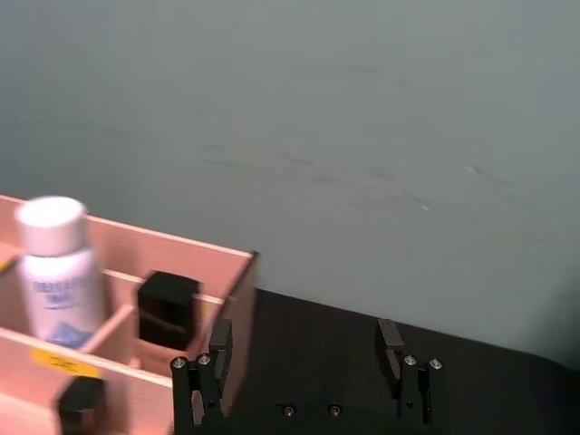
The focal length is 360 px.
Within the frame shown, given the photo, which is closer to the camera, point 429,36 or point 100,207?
point 429,36

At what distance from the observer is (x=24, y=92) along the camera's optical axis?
46.3 centimetres

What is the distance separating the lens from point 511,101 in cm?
35.4

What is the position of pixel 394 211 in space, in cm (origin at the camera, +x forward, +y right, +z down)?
(42.4, 12.8, -0.8)

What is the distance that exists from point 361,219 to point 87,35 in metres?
0.39

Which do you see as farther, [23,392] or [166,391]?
[23,392]

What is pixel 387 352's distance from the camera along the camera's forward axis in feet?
0.47

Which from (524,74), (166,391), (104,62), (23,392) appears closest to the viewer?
(166,391)

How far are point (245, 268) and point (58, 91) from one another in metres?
0.37

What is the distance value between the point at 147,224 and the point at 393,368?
0.44 metres

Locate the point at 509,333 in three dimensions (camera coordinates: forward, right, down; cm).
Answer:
(46.1, 29.0, 15.0)

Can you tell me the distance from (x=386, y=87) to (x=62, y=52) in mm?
386

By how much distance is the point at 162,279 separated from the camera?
237mm

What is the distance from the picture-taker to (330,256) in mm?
465

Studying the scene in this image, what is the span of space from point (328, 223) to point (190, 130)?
204mm

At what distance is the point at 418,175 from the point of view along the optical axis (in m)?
0.40

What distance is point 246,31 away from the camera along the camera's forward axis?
37.6 centimetres

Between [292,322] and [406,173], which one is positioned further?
[292,322]

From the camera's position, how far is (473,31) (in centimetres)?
33.6

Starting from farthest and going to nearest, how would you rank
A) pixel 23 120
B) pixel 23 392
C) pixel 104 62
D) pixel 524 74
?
pixel 23 120 → pixel 104 62 → pixel 524 74 → pixel 23 392

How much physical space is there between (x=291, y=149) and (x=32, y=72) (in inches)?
13.62

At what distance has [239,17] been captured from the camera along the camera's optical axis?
372 mm

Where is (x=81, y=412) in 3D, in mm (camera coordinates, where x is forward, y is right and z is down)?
(175, -102, 96)
